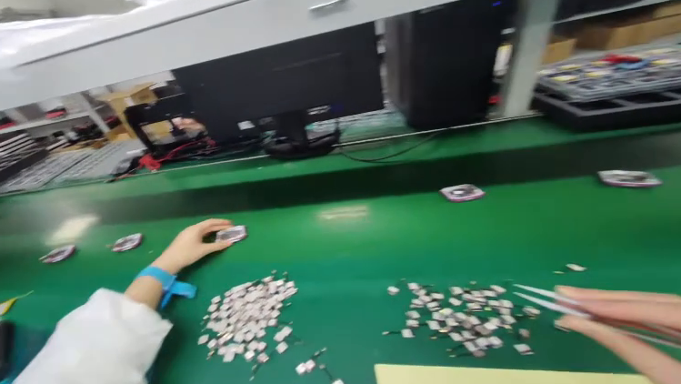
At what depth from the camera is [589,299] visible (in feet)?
0.763

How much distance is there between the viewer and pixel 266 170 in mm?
632

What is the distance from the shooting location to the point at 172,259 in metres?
0.380

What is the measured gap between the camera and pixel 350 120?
786 mm

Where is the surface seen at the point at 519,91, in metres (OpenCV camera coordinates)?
(0.356, -0.278, 0.654)

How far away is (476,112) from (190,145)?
0.708 metres

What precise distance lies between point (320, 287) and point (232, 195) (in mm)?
326

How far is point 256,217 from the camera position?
21.83 inches

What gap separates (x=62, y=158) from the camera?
0.851 meters

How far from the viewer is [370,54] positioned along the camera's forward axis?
22.80 inches

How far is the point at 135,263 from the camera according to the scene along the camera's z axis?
19.04 inches

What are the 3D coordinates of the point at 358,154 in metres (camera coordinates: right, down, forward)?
(0.037, -0.112, 0.657)

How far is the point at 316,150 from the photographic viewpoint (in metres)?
0.696

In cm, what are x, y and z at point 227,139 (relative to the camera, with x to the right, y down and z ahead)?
(-30.3, -18.6, 70.8)
